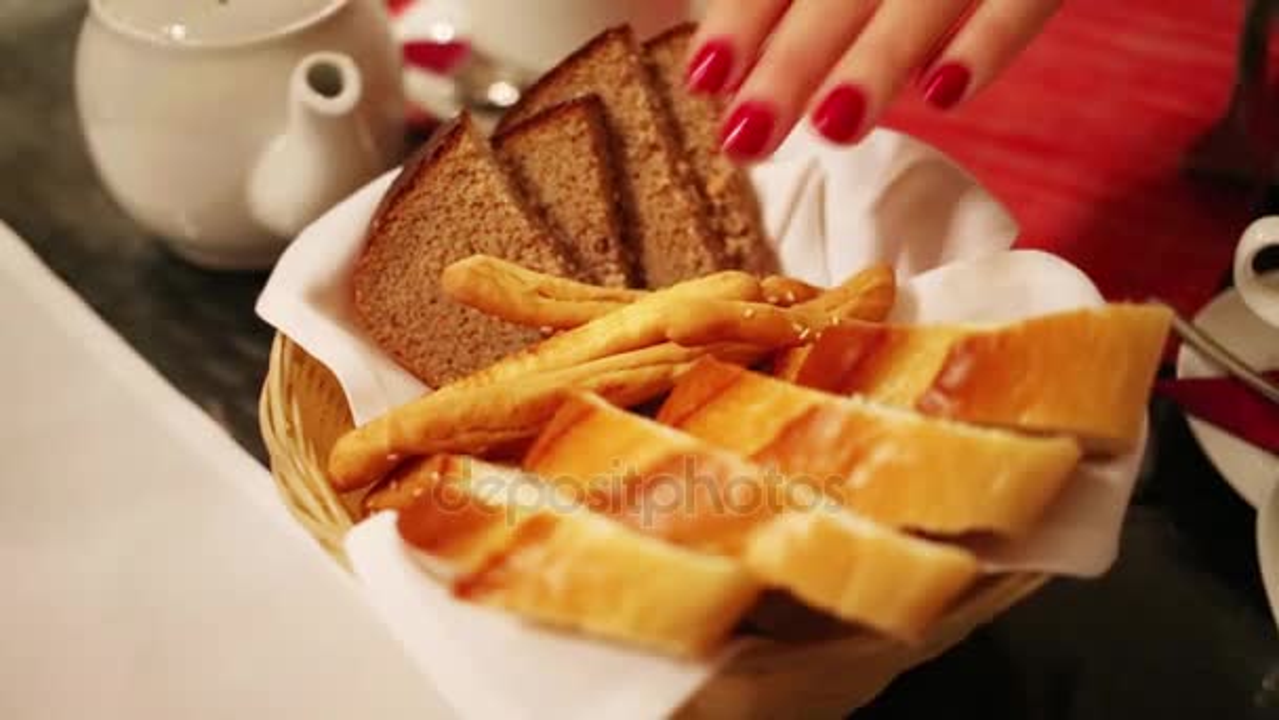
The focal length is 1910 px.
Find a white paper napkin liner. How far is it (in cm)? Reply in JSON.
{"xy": [794, 213], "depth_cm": 58.6}
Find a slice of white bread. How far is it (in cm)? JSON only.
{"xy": [747, 516], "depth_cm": 43.1}
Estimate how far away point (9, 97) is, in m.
0.762
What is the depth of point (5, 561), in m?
0.560
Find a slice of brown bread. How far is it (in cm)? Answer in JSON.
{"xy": [436, 238], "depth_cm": 57.4}
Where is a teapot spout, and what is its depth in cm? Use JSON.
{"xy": [316, 148], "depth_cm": 60.1}
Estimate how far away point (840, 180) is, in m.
0.575
